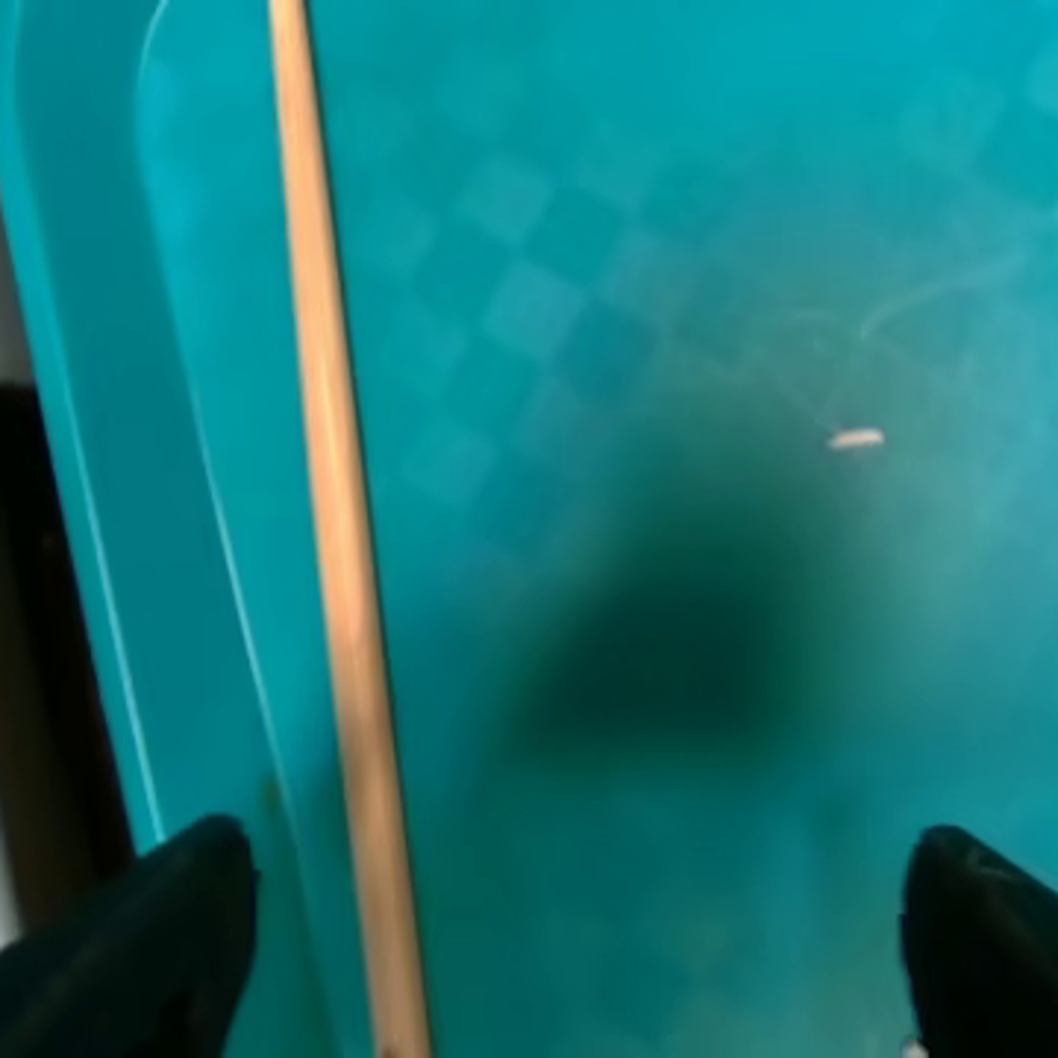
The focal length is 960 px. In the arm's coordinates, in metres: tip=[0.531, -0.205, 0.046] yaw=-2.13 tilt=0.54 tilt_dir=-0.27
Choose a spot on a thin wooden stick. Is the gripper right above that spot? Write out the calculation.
Thin wooden stick: pixel (354, 615)
Where the gripper would land: (627, 779)
Offset right in the image ≈ -0.042 m
Offset up in the image ≈ 0.024 m
Image right, in the arm's axes = (cos(yaw), sin(yaw)) = (cos(-2.13), sin(-2.13)) = (-0.531, -0.848)
Image up, in the arm's axes = (-sin(yaw), cos(yaw)) = (0.848, -0.531)
Move = offset right × image right + offset up × image up = -0.042 × (-0.531, -0.848) + 0.024 × (0.848, -0.531) = (0.043, 0.023) m
New position = tip + move = (0.531, -0.205) + (0.043, 0.023) = (0.574, -0.182) m
Distance to move = √(0.043² + 0.023²) = 0.049 m
Lined up (within 0.02 m)? 0.049 ≥ 0.02, so no
